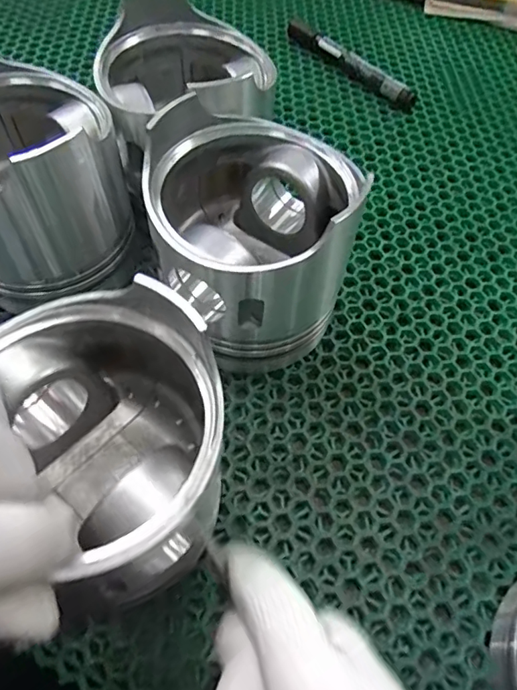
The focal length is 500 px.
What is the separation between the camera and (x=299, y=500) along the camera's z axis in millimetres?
255

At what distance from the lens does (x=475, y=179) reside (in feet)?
1.270

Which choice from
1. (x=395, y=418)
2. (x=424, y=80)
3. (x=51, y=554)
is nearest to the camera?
(x=51, y=554)

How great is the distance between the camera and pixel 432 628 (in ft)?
0.745

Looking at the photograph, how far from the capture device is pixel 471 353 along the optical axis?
0.305 meters

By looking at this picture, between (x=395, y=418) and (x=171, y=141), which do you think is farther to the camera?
(x=395, y=418)

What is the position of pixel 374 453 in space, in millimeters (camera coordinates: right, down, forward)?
(63, 59, 269)

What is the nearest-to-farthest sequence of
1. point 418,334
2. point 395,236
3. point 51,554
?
1. point 51,554
2. point 418,334
3. point 395,236

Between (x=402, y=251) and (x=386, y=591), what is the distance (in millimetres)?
216

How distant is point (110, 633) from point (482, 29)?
60.5cm

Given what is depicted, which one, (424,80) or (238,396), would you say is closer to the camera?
(238,396)

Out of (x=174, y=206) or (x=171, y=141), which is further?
(x=174, y=206)

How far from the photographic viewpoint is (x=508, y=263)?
13.56 inches

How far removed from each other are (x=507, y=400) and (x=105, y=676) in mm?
248

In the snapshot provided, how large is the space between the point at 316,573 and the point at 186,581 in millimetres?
61

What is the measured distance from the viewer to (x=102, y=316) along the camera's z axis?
0.655 ft

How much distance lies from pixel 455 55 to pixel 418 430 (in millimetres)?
402

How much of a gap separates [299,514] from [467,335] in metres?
0.155

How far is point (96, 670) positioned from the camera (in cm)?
21.4

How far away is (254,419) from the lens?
27.7 centimetres

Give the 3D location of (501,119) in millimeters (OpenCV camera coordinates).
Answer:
(210, -195, 432)

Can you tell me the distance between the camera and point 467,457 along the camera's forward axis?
0.886ft

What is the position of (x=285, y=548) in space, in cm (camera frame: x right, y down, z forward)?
(1.3, 9.9, 24.3)
